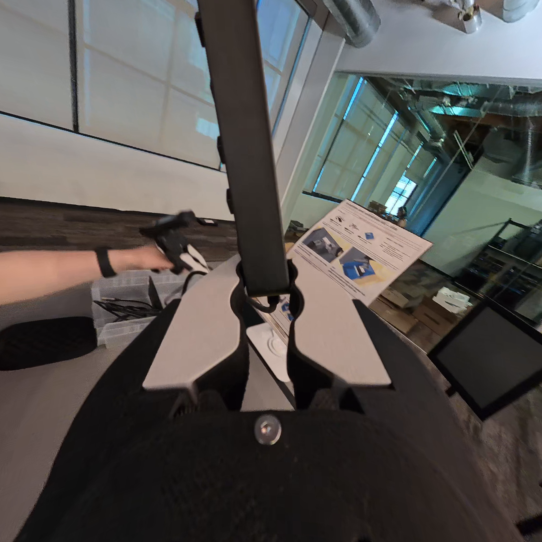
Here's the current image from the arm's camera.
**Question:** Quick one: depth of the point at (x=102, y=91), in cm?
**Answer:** 214.3 cm

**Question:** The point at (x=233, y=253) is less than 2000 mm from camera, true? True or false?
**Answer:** False

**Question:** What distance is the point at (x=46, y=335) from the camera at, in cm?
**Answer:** 53.6 cm

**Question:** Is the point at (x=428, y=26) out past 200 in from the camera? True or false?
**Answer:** False

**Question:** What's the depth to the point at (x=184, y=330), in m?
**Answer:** 0.080 m

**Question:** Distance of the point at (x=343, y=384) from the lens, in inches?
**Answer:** 2.5 in

